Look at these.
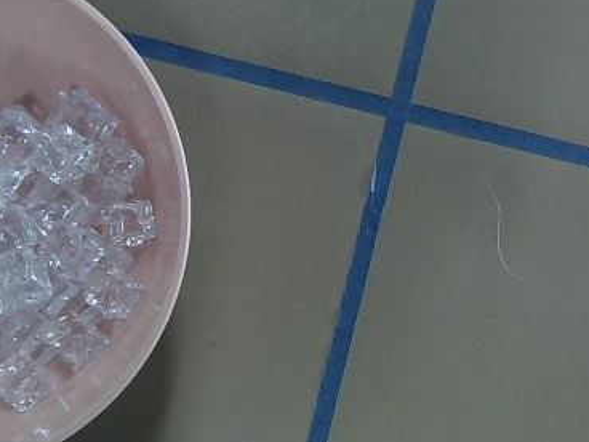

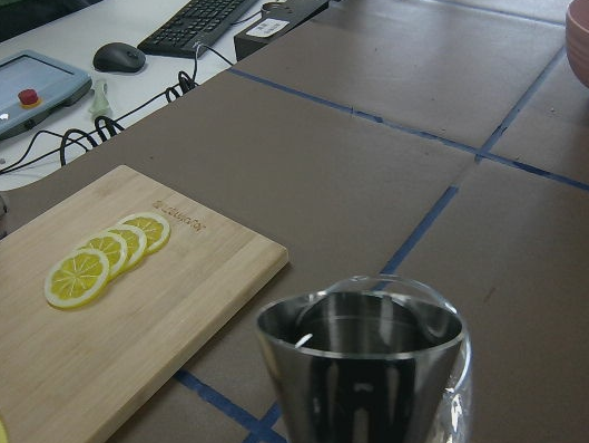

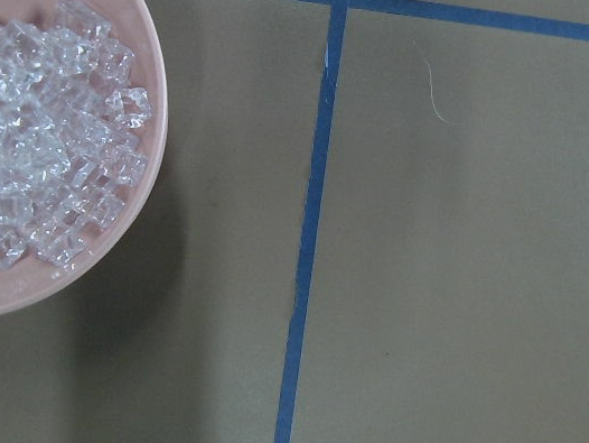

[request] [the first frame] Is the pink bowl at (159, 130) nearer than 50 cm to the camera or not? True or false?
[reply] True
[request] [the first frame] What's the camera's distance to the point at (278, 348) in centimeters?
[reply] Its depth is about 37.2 cm.
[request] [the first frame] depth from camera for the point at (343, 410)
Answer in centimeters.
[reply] 37.1 cm or so.
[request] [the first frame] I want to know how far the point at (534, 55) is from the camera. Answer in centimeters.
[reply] About 39.0 cm from the camera.
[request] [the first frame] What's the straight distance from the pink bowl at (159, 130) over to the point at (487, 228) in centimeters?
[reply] Best guess: 18.0 cm.
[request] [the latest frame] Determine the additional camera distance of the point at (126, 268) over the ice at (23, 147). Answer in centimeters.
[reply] Roughly 5.0 cm farther from the camera.
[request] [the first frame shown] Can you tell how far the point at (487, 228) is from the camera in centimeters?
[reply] About 38.2 cm.
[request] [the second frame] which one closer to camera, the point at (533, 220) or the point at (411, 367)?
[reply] The point at (411, 367).
